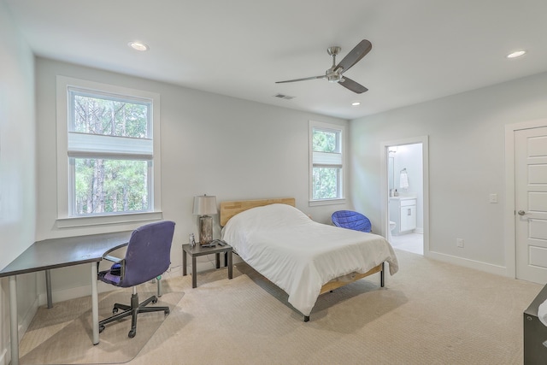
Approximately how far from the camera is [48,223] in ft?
9.10

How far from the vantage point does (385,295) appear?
9.70ft

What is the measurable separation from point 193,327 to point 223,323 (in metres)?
0.27

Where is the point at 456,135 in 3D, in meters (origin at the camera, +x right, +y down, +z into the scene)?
(2.88, -0.74, 3.99)

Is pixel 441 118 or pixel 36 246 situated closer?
pixel 36 246

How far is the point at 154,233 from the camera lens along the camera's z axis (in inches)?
90.2

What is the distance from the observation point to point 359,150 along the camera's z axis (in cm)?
548

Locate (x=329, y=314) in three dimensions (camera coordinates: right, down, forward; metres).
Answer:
(0.56, 1.33, 2.56)

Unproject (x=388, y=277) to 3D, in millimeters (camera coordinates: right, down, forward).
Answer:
(1580, 1304, 3488)

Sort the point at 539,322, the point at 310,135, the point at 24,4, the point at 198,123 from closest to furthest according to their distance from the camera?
the point at 539,322
the point at 24,4
the point at 198,123
the point at 310,135

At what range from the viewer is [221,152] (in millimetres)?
3949

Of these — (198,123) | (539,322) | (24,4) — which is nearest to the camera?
(539,322)

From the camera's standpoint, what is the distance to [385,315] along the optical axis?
2510mm

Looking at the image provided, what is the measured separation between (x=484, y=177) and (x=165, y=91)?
186 inches

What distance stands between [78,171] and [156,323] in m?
1.99

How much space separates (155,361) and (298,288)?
1251 millimetres

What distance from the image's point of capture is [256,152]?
434 cm

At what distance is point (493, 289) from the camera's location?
309 cm

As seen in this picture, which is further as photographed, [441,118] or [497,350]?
[441,118]

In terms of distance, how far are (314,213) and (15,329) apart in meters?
4.21

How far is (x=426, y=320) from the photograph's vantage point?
2412 millimetres

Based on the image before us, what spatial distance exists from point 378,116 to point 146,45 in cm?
424

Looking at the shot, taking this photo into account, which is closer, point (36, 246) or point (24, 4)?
point (24, 4)
